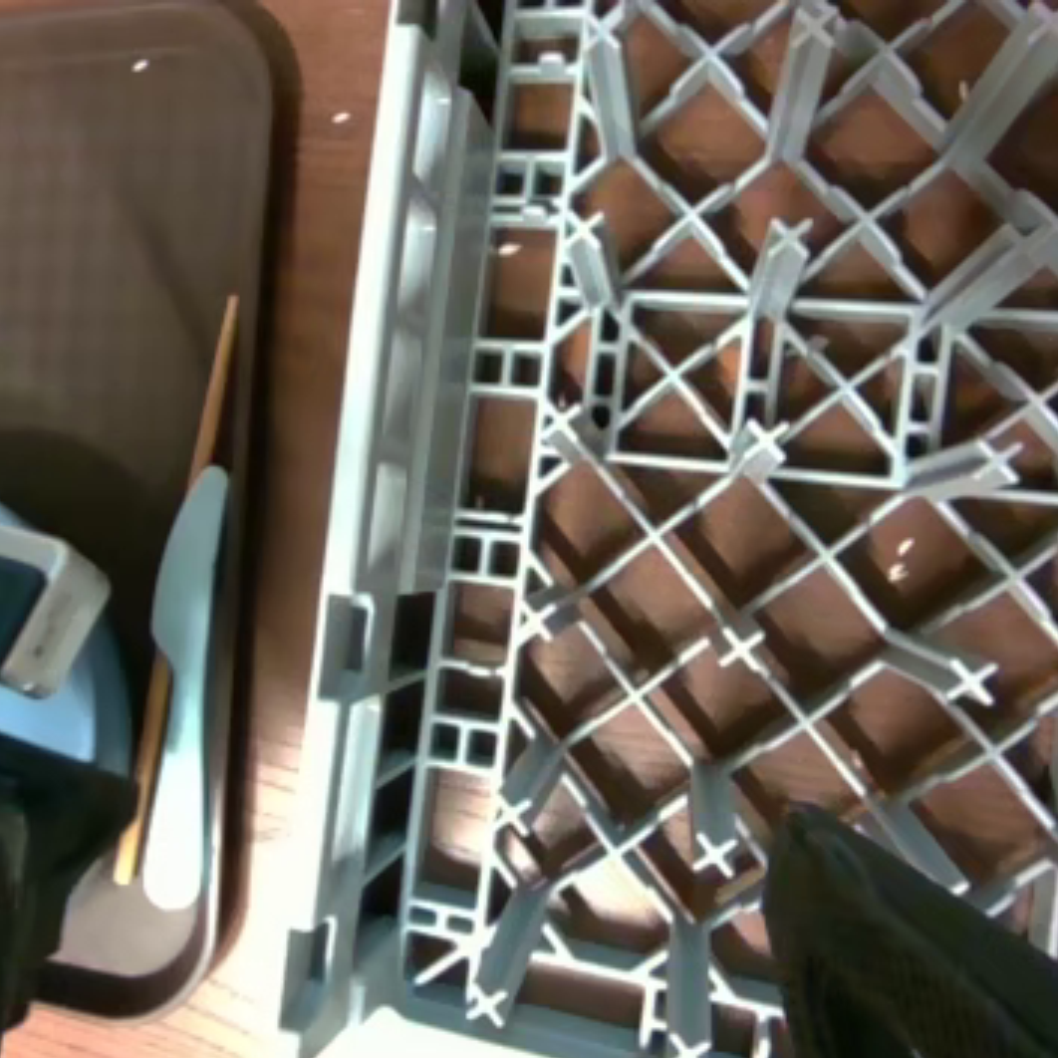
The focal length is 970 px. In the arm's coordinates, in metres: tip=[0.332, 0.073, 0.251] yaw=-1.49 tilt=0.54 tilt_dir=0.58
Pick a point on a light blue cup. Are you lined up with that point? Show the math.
Light blue cup: pixel (79, 721)
Going straight down, the gripper lands at: (601, 666)
Gap right in the picture ≈ -0.192 m
Gap up in the picture ≈ -0.026 m
Picture right, in the arm's axes = (cos(yaw), sin(yaw)) = (cos(-1.49), sin(-1.49)) = (0.081, -0.997)
Picture up, in the arm's axes = (-sin(yaw), cos(yaw)) = (0.997, 0.081)
Move = gap right * picture right + gap up * picture up = -0.192 * (0.081, -0.997) + (-0.026) * (0.997, 0.081) = (-0.041, 0.189) m
Goal = tip + move = (0.332, 0.073) + (-0.041, 0.189) = (0.291, 0.262) m
Length of the move = sqrt((-0.041)^2 + 0.189^2) = 0.193 m
Lined up (within 0.02 m)? 0.193 >= 0.02, so no
